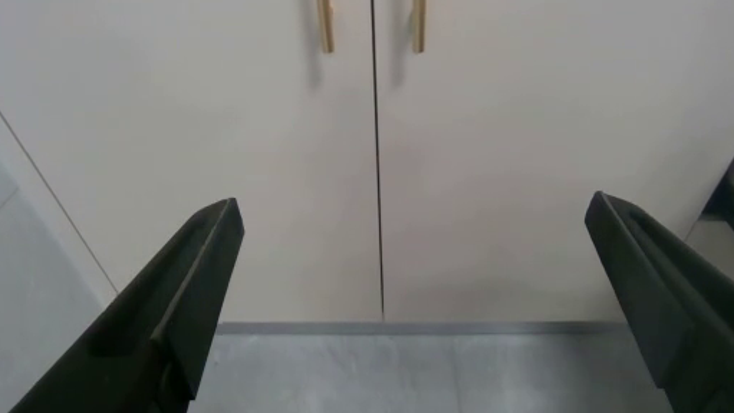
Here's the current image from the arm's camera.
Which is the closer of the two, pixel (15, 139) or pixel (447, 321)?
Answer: Pixel (15, 139).
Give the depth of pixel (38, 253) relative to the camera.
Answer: About 0.563 m.
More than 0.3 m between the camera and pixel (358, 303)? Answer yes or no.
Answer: Yes.
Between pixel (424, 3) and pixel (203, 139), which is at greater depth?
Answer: Pixel (203, 139).
